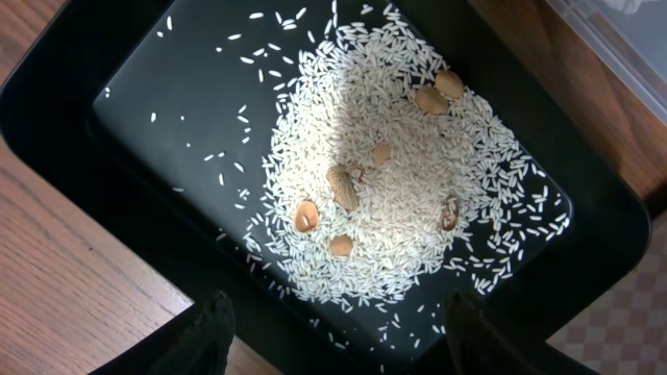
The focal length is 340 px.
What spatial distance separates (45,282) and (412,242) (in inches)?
9.01

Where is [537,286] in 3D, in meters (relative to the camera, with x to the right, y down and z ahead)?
(0.118, 0.058, 0.197)

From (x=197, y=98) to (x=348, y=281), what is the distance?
5.42 inches

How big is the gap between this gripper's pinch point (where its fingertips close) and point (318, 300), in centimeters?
12.1

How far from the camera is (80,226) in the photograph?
0.661 feet

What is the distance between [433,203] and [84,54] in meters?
0.194

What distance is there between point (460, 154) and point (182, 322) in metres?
0.165

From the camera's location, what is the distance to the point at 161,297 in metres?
0.212

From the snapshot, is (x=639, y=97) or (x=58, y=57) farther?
(x=639, y=97)

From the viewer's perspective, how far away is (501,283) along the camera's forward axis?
0.687 ft

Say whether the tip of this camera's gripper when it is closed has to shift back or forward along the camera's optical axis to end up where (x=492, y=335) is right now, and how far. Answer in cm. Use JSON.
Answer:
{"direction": "back", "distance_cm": 2.6}

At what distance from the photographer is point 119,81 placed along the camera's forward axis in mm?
184

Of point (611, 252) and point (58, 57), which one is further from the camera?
point (611, 252)

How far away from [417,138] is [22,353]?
286mm

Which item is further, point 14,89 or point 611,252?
point 611,252

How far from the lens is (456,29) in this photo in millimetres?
161

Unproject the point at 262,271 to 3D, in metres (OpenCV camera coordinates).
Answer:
(-0.045, 0.051, 0.206)

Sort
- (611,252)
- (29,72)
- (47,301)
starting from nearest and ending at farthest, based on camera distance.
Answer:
(29,72)
(611,252)
(47,301)

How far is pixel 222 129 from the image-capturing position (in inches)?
7.44

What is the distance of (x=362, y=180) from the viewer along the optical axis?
192mm

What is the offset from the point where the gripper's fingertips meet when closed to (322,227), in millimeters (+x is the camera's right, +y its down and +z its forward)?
(-7, -11, 104)

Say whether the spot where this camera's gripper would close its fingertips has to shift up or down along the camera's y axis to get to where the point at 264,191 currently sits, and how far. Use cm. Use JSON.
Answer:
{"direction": "up", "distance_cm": 3.2}

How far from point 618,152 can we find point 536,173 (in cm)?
5.1

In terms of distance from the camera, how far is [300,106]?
0.610 ft

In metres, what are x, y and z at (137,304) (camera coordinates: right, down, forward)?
(-0.126, 0.074, 0.213)

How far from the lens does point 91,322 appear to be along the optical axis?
0.215 meters

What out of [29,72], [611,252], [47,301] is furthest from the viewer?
[47,301]
